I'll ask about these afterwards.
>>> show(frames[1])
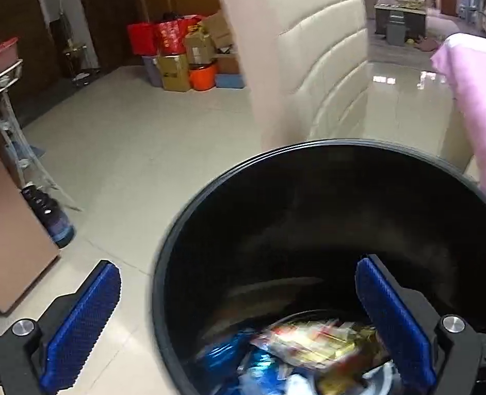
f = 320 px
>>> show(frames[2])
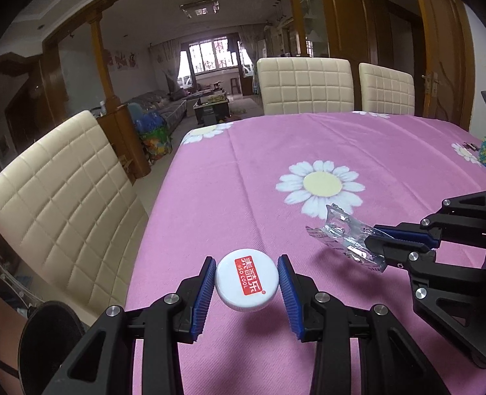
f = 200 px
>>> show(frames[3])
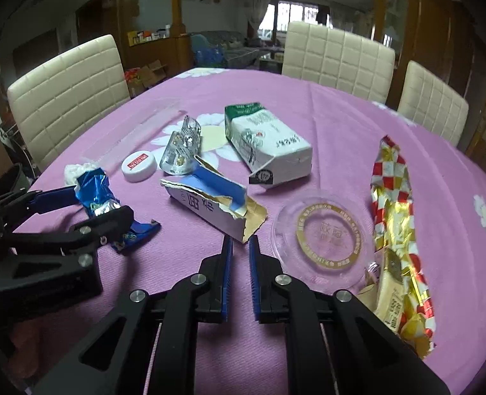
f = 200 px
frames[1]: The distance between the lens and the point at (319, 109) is 389 millimetres.
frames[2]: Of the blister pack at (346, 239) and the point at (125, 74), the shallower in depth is the blister pack at (346, 239).
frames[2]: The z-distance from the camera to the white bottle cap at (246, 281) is 107 millimetres.
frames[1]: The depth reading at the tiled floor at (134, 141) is 1873 millimetres.
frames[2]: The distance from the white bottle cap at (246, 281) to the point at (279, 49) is 5064 millimetres.
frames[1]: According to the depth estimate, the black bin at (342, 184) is 244 millimetres from the camera.
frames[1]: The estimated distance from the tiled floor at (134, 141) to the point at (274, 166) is 1809 millimetres.
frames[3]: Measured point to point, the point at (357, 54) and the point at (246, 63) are 3598 millimetres apart.
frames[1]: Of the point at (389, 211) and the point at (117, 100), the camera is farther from the point at (117, 100).
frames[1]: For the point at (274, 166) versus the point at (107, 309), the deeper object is the point at (274, 166).
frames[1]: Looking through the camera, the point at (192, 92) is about 2325 millimetres away.
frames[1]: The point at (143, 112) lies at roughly 2189 millimetres from the camera.
